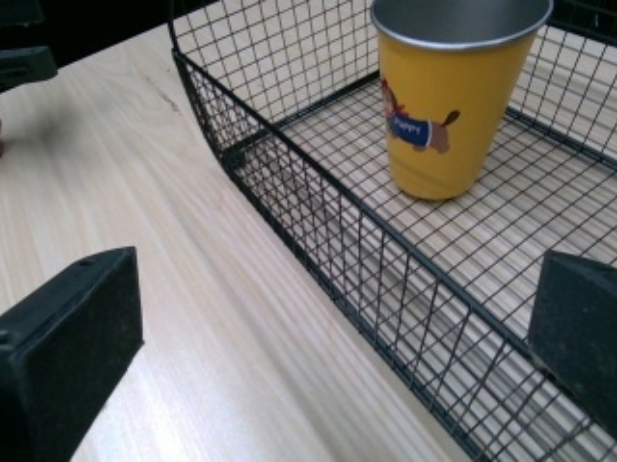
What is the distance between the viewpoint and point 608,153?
294mm

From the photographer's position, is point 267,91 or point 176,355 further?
point 267,91

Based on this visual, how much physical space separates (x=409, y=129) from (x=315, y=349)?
0.134m

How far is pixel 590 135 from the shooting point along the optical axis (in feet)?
1.003

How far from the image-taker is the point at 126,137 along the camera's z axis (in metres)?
0.384

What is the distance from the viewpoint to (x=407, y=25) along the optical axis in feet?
0.837

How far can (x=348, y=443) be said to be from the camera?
0.201m

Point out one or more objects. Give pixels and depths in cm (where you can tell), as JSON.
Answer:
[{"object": "cup", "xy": [454, 97], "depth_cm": 21.0}, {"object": "basket wall", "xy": [348, 241]}]

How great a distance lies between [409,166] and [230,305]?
0.461 ft

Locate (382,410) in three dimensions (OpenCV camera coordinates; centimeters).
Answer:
(3.7, 8.9, 20.9)

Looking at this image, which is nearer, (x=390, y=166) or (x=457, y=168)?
(x=457, y=168)

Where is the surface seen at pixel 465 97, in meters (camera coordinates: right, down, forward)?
(0.077, -0.066, 0.209)

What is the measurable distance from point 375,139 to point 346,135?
0.024m

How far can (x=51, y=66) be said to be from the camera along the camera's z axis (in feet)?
1.055

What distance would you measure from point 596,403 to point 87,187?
36.5 cm

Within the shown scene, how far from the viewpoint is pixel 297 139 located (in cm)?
34.5

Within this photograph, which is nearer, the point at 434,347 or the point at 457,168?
the point at 434,347

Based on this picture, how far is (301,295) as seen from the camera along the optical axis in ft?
0.838
